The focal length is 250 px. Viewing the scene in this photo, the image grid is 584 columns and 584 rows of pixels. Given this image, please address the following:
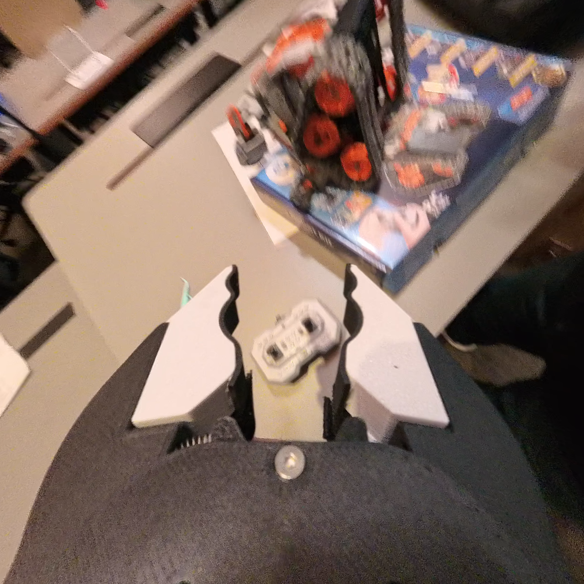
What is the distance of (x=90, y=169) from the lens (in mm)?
509

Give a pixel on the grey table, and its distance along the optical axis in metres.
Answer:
[158,240], 0.408 metres

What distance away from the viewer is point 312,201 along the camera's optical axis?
29.5cm

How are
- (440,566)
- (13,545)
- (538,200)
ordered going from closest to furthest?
1. (440,566)
2. (538,200)
3. (13,545)

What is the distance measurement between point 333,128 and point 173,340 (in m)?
0.244

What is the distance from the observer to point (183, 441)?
6.0 cm

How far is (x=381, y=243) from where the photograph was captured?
25.9cm

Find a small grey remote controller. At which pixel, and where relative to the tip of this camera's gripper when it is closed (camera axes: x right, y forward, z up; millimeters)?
(297,344), offset (6, 115, -73)

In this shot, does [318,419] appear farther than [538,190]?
No

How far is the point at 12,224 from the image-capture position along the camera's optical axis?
213.8cm

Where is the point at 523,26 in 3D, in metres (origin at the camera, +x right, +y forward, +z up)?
(0.299, 0.317, 0.344)

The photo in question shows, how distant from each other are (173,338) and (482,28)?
0.578 metres

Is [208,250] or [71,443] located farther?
[208,250]

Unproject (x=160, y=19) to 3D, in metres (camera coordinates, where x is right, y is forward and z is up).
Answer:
(-0.683, 1.275, 1.418)

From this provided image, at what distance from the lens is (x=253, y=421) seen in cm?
28.6

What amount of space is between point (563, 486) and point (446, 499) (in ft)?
1.533

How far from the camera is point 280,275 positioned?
33.8cm

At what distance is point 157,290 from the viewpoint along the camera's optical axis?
0.376m

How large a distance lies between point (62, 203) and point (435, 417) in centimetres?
69.4

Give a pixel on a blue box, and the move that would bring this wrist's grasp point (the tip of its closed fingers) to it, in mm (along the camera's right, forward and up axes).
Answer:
[411,205], offset (128, 112, 78)
